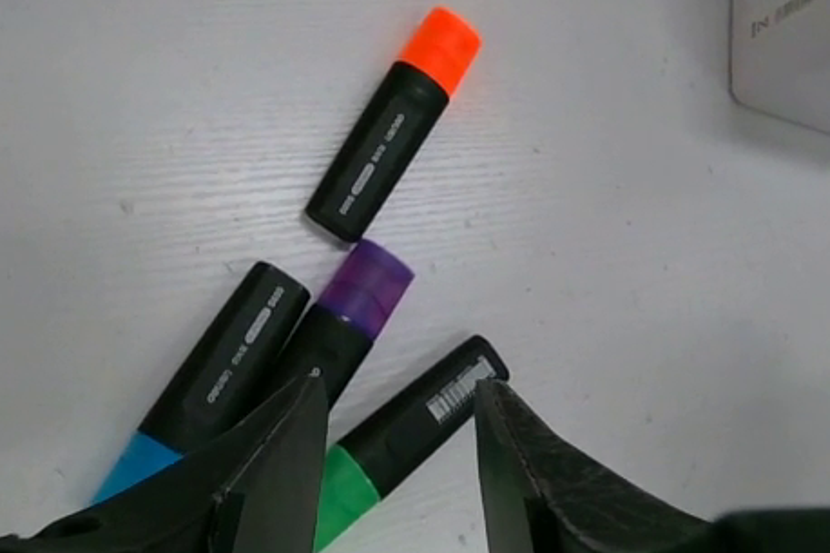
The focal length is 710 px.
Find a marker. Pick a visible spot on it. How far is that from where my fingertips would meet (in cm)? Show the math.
Where the fingertips would meet: pixel (397, 392), depth ≈ 14.9 cm
Marker: pixel (390, 445), depth ≈ 26.1 cm
Forward = object depth − fingertip depth = 26.1 − 14.9 = 11.2 cm
Right of the fingertips ≈ -0.7 cm
Down from the fingertips ≈ 3.2 cm
Straight-line distance = √(forward² + right² + down²) = √(11.2² + (-0.7)² + 3.2²) = 11.7 cm
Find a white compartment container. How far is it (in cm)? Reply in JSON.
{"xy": [829, 67], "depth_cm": 32.0}
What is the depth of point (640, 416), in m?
0.32
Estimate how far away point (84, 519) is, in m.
0.08
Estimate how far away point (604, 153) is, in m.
0.33
